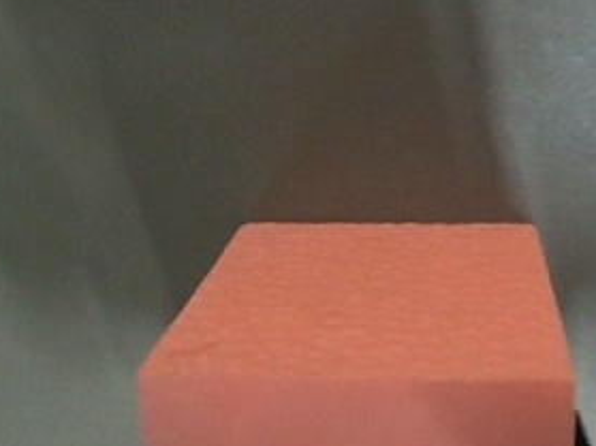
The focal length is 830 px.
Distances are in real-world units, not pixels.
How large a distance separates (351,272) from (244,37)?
0.050 meters

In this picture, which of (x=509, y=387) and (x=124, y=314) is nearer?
(x=509, y=387)

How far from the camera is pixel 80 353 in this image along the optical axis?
189 millimetres

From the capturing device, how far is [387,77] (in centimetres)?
15.6

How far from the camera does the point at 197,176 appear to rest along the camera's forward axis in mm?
170

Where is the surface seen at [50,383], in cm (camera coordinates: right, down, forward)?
(-5.2, 3.4, 19.3)

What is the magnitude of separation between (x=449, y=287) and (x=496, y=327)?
0.053ft

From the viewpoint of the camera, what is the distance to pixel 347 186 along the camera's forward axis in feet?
0.541

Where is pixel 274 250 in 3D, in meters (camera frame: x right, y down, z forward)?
(-0.004, 0.005, 0.158)

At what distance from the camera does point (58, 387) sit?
0.193m

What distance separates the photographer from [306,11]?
0.155m

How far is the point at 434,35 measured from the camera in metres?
0.152

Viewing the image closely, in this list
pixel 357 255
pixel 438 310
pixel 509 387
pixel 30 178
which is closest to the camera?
pixel 509 387

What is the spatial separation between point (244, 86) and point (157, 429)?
70 mm

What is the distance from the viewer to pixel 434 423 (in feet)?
0.366

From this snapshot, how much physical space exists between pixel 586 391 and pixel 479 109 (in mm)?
64

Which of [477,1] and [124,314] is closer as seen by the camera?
[477,1]

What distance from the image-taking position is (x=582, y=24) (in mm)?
145

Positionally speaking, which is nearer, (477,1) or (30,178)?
(477,1)

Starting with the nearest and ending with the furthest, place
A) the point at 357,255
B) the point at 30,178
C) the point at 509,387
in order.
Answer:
the point at 509,387 < the point at 357,255 < the point at 30,178

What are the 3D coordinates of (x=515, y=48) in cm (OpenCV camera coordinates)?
(4.1, -3.3, 14.9)

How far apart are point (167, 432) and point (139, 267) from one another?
0.066 metres
